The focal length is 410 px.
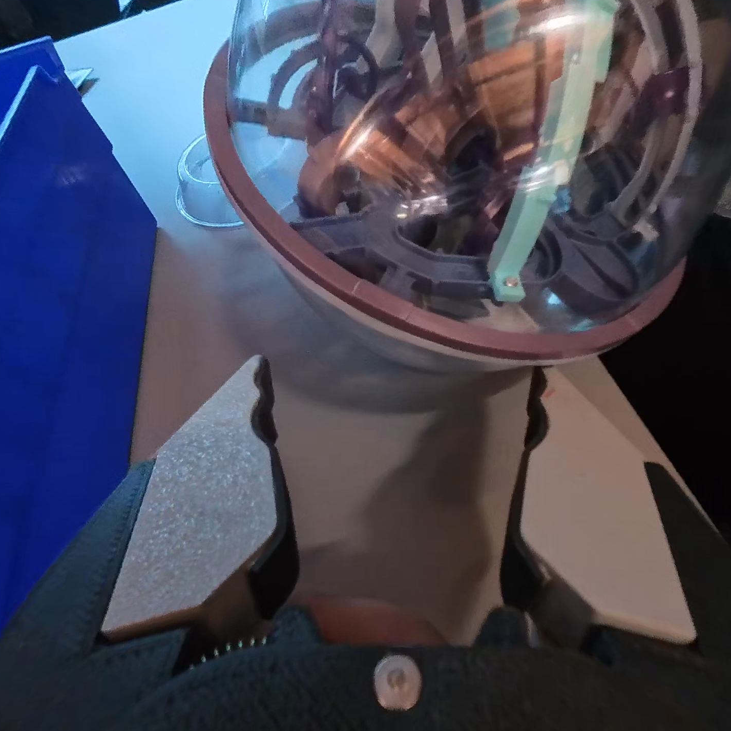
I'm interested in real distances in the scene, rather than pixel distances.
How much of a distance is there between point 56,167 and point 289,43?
168mm

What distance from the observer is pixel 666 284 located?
0.356 ft

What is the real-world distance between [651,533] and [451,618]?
9.8cm

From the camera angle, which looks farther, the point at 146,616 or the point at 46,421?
the point at 46,421

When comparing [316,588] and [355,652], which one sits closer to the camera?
[355,652]

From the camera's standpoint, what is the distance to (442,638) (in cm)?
13.7

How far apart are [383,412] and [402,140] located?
0.120 meters

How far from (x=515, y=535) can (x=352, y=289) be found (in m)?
0.064

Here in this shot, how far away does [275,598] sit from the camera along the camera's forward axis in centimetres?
7.2

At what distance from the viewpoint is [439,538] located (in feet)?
0.511

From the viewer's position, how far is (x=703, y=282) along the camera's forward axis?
13.55 inches

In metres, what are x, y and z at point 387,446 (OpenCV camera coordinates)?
(0.011, 0.037, 0.182)

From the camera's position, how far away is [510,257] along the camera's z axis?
0.293 ft

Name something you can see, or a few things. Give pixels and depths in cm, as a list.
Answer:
- desk (166, 62): 48.4 cm
- deep blue plastic bin (17, 329): 16.4 cm

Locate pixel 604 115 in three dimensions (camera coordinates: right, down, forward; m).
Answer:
(0.051, -0.052, 0.087)

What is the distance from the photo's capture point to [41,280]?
185 mm

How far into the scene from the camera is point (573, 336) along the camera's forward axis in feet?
0.327
